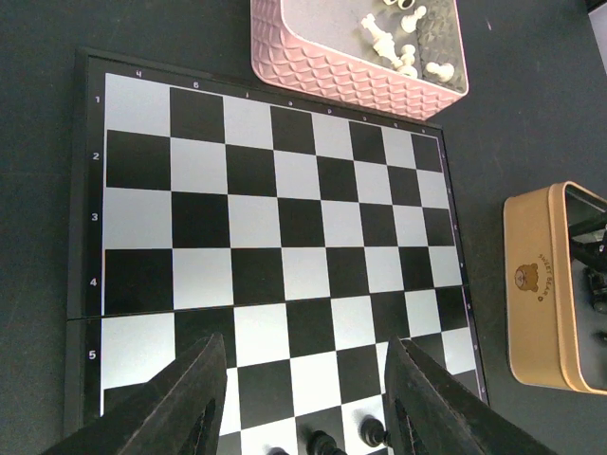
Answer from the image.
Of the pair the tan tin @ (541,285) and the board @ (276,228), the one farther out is the tan tin.
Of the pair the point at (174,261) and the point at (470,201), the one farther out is the point at (470,201).
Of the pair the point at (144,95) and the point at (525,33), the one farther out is the point at (525,33).
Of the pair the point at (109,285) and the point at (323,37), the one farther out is the point at (323,37).
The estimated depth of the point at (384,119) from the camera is 29.3 centimeters.
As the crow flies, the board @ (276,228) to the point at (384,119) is 13.5 centimeters.
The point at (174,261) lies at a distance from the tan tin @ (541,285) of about 30.3 centimeters.
